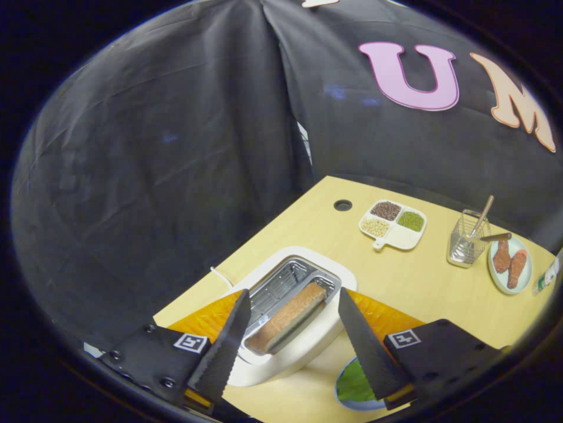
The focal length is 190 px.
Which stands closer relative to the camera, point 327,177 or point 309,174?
point 327,177

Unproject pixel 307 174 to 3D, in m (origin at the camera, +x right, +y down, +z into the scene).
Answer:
(0.111, -0.188, 0.837)

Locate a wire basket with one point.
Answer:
(465, 241)

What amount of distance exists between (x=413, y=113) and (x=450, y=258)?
0.490 meters

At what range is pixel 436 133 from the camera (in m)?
0.396

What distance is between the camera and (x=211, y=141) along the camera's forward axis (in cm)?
56.8

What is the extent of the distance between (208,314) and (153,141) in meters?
0.589

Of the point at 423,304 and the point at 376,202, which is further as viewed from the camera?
the point at 376,202

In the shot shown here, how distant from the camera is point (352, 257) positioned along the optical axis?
0.394 metres

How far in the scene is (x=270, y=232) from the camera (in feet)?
1.745

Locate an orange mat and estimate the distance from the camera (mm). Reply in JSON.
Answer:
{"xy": [386, 318], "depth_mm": 82}

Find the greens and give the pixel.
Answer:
(353, 382)

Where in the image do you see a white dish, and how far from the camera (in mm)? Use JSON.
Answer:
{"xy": [395, 226], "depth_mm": 412}

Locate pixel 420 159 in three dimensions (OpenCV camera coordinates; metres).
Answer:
(0.451, -0.204, 0.490)

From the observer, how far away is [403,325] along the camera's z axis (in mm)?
70

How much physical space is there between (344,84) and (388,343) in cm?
73.6

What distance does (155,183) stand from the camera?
0.506m

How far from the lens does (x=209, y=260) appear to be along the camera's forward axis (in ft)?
2.338

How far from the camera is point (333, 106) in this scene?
1.900 feet

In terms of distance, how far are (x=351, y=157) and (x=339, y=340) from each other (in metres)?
0.666

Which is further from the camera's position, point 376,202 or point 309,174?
point 309,174

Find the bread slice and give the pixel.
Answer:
(292,314)

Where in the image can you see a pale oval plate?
(499, 277)
